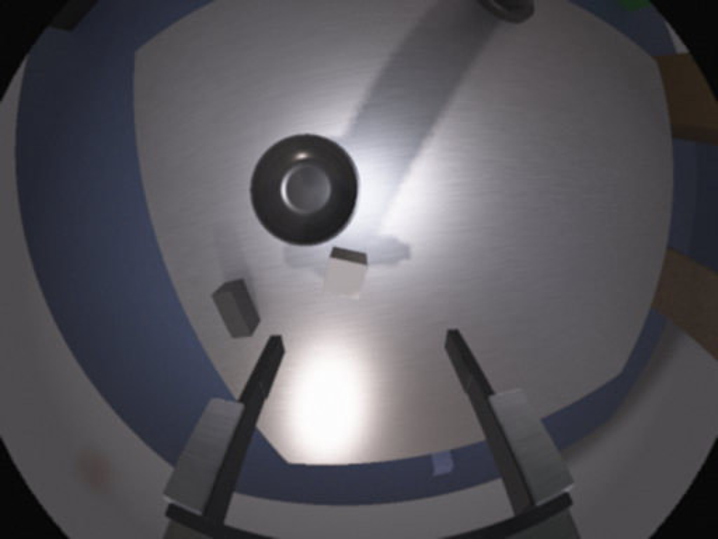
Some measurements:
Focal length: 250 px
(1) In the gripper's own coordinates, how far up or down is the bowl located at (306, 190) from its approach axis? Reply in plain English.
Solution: Measured in the wrist cam image, the bowl's vertical distance from the end effector's aim line is 7.6 centimeters up.
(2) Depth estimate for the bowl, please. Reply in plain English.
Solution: The depth of the bowl is 23.9 centimeters.
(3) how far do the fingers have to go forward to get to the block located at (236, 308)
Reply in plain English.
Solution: Along the gripper's pointing direction, the block located at (236, 308) lies ahead of the fingertips by 11.8 centimeters.
